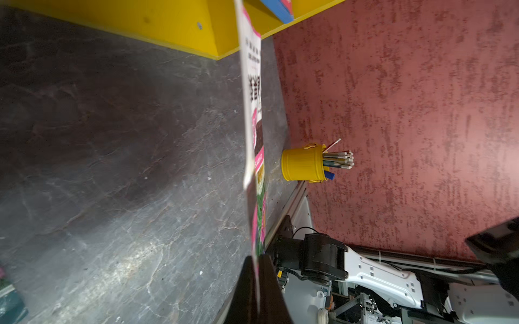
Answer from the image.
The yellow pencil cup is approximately 4.4in in width.
